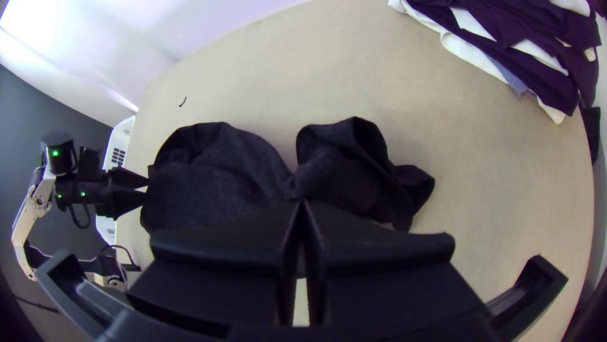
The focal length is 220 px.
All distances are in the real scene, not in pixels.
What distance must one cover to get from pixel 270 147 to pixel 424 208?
0.203 metres

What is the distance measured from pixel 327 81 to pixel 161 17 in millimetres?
615

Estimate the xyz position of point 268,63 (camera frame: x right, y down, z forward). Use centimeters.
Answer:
(-6.7, -15.5, 38.5)

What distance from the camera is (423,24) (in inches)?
10.66

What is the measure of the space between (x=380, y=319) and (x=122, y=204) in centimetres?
36.8

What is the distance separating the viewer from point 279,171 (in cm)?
26.3

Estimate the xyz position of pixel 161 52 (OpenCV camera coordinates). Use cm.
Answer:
(-55.2, -35.7, 65.3)

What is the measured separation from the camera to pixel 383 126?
25.6 centimetres

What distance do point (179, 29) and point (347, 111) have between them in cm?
64.6

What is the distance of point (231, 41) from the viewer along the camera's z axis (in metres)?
0.480

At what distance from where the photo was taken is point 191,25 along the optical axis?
55.1cm

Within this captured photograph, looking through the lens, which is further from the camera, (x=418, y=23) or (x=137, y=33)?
(x=137, y=33)

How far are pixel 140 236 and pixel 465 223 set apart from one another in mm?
696

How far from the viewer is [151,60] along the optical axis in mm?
675

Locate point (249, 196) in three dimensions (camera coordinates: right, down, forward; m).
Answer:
(-0.070, 0.065, 0.266)

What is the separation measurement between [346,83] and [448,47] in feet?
0.555

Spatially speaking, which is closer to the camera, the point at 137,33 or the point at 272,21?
the point at 272,21

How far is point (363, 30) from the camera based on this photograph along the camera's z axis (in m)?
0.316

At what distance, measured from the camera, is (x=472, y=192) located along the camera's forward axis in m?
0.185

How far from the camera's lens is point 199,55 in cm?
54.1

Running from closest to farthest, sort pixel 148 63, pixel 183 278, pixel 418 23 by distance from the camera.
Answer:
pixel 183 278 < pixel 418 23 < pixel 148 63

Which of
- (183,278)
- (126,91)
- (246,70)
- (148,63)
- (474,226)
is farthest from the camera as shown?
(126,91)

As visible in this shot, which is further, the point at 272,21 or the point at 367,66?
the point at 272,21
